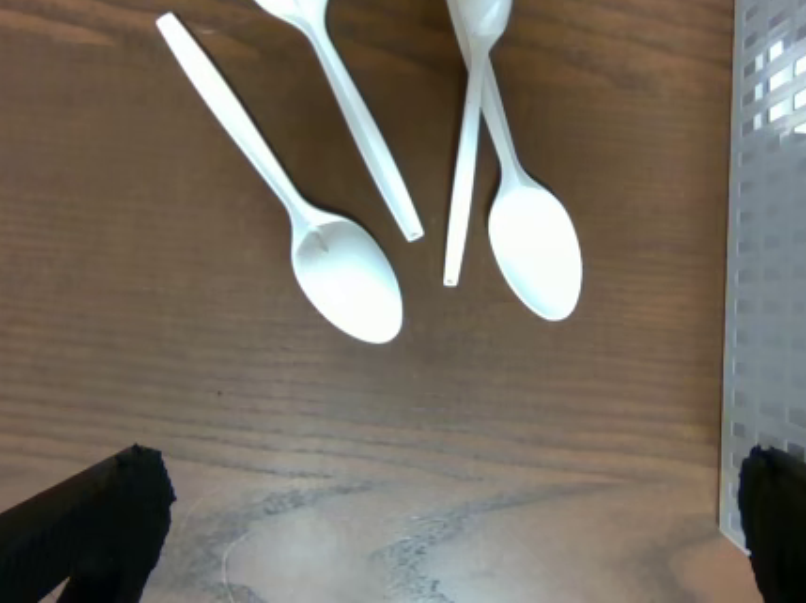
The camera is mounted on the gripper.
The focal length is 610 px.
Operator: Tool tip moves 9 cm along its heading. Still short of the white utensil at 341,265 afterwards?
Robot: yes
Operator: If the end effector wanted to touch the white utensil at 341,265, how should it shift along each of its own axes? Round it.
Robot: The fingertips will meet the white utensil at 341,265 after a gripper-frame move of 4 cm to the left, 4 cm down and 16 cm forward.
